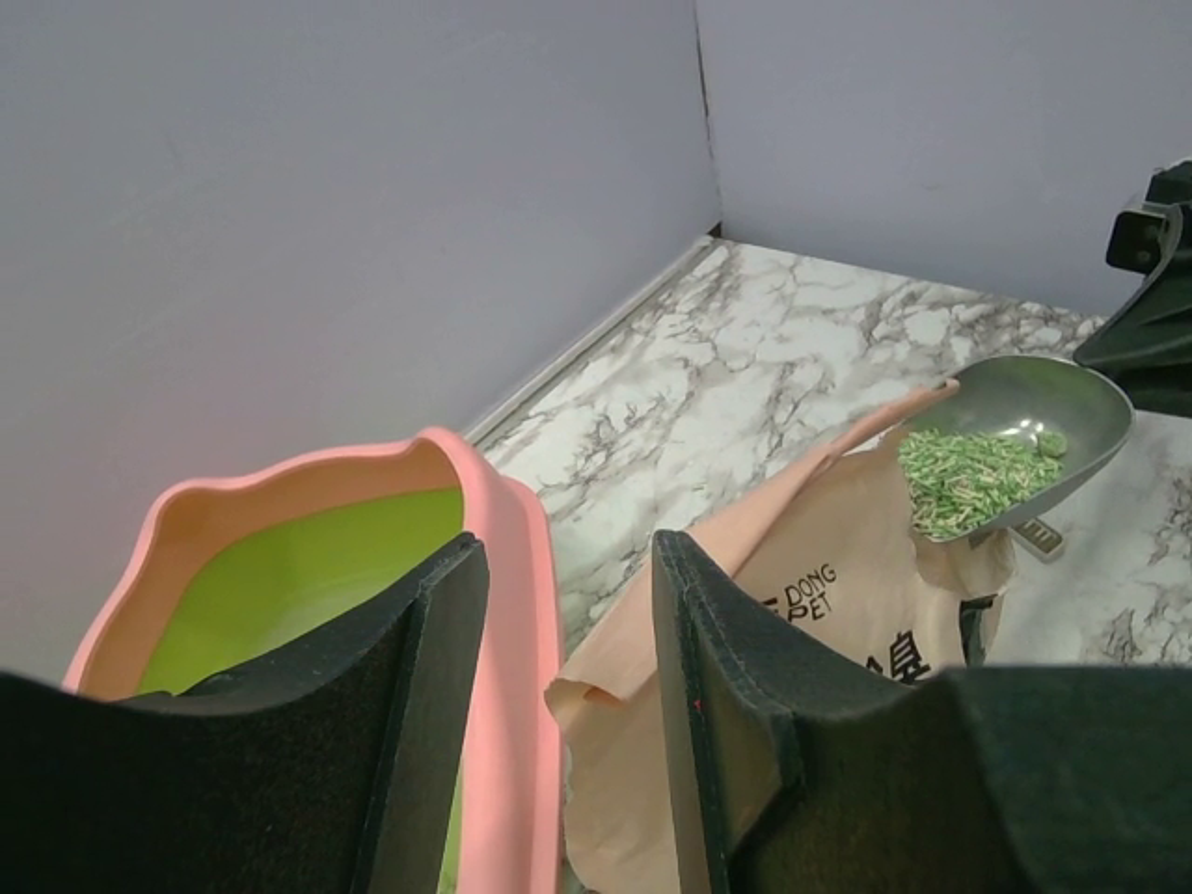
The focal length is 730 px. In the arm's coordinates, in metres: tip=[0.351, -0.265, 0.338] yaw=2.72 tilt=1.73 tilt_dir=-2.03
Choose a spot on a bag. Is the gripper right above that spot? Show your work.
Bag: at (822, 544)
Going straight down, the gripper lands at: (614, 676)
Error right in the image ~ 0.065 m
Error up in the image ~ 0.063 m
Image right, in the arm's axes = (cos(yaw), sin(yaw)) = (cos(2.72), sin(2.72)) = (-0.912, 0.409)
Image up, in the arm's axes = (-sin(yaw), cos(yaw)) = (-0.409, -0.912)
Move = error right * image right + error up * image up = 0.065 * (-0.912, 0.409) + 0.063 * (-0.409, -0.912) = (-0.085, -0.031) m
New position = tip + move = (0.351, -0.265) + (-0.085, -0.031) = (0.266, -0.296) m
Length of the move = sqrt((-0.085)**2 + (-0.031)**2) = 0.090 m
Lined up (within 0.02 m)? 0.090 >= 0.02, so no
